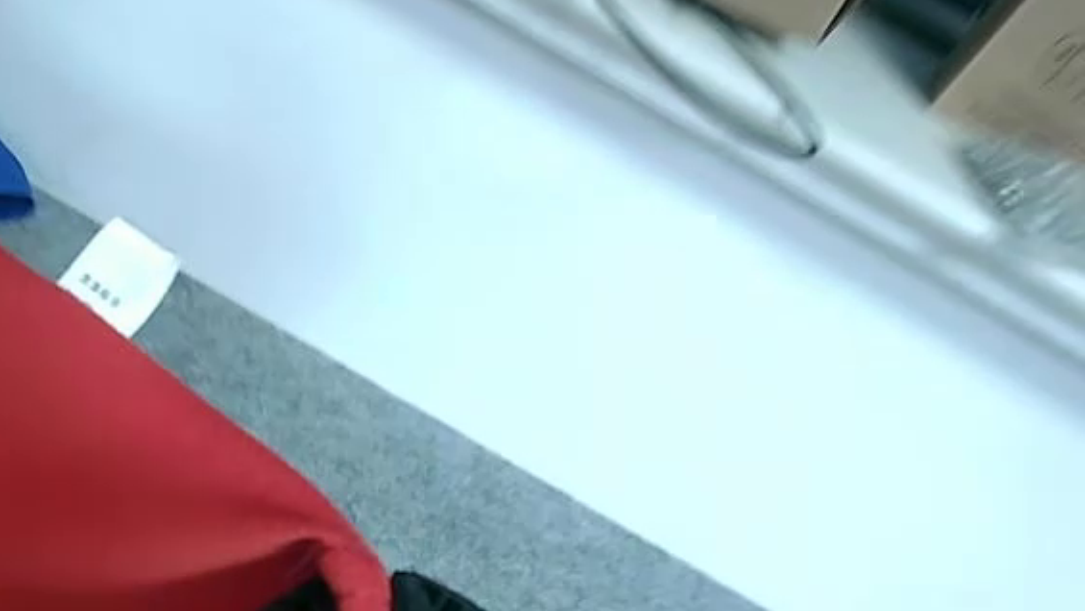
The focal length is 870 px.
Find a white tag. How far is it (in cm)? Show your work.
Location: (121, 275)
Endpoints: (86, 247), (158, 302)
Size in the image = sqrt((158 - 86)**2 + (302 - 247)**2) = 91 px
Real size ~ 5.5 cm
Distance from the camera = focal length * real size / size in the image = 870 * 5.5 / 91 = 52.6 cm
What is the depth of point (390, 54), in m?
0.407
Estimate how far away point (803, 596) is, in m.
0.506
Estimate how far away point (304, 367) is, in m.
0.534
